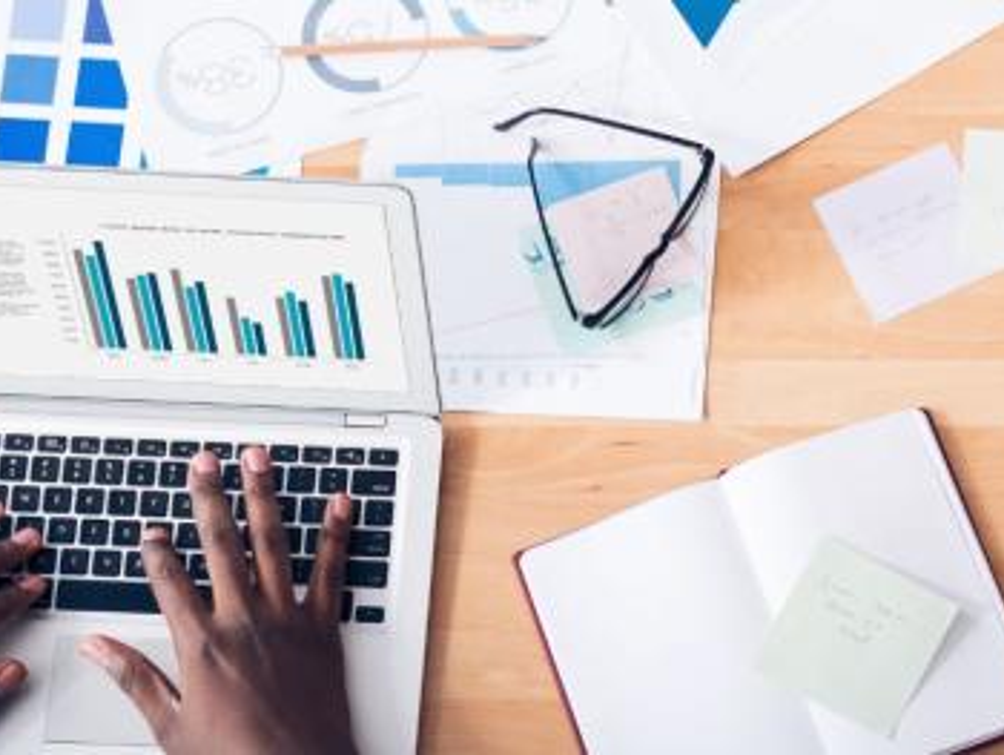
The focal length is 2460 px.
**Question:** i need the depth for the pencil at 408,44
(A) 7.2 ft
(B) 10.8 ft
(C) 4.8 ft
(D) 3.2 ft
**Answer:** (C)

**Question:** Say the depth of the laptop keyboard at 156,495.
(A) 4.6 ft
(B) 3.2 ft
**Answer:** (A)

**Question:** how far away is the white sticky note with writing at 856,635 from the camera in this shot
(A) 1.3 ft
(B) 3.0 ft
(C) 4.5 ft
(D) 2.0 ft
**Answer:** (C)

**Question:** Camera distance of the eyeglasses?
(A) 9.5 ft
(B) 4.6 ft
**Answer:** (B)

